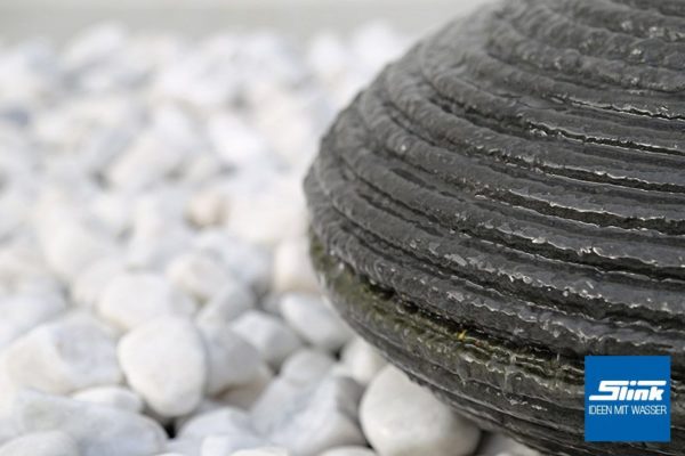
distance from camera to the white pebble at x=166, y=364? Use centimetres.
83.0 cm
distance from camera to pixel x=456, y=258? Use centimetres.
70.3 cm
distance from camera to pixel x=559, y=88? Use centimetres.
72.5 cm
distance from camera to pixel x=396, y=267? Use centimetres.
72.7 cm
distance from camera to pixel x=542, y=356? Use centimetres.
68.1 cm
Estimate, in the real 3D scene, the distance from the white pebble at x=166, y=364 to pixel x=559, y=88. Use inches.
9.8 in
